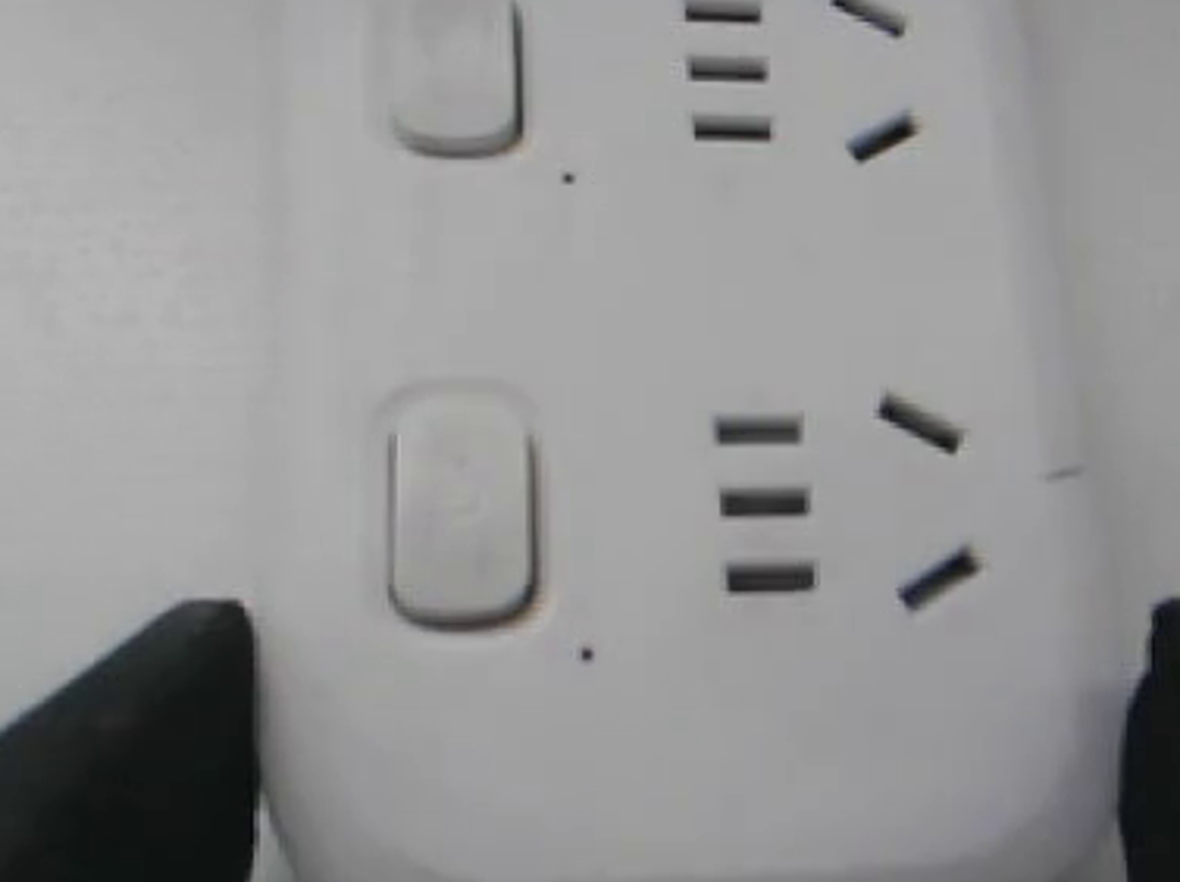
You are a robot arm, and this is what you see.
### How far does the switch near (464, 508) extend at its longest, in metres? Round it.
Approx. 0.02 m.

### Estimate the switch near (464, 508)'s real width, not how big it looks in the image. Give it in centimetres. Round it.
Approx. 1 cm.

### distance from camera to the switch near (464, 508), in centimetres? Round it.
Approx. 12 cm.

